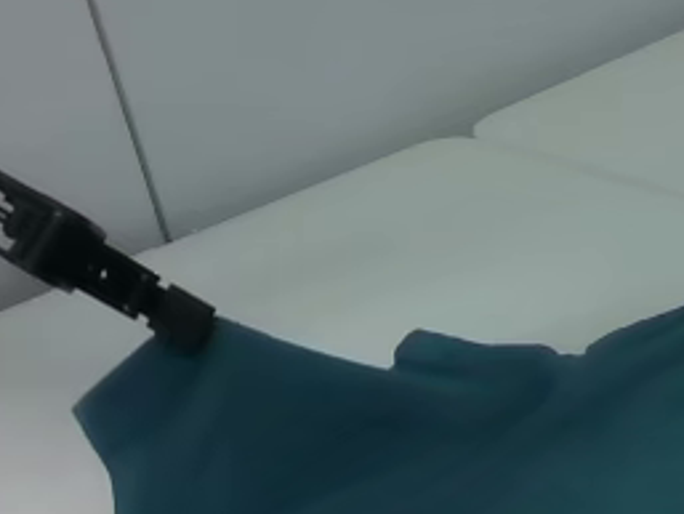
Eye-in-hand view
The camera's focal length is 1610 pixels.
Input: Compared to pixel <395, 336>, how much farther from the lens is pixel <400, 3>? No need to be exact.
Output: 10 inches
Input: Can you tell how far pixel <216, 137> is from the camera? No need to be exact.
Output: 37 inches
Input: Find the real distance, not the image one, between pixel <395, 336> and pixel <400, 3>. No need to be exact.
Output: 12 inches
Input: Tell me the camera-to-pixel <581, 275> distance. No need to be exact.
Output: 28 inches
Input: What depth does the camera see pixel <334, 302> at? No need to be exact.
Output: 30 inches
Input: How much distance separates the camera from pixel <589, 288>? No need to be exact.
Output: 27 inches
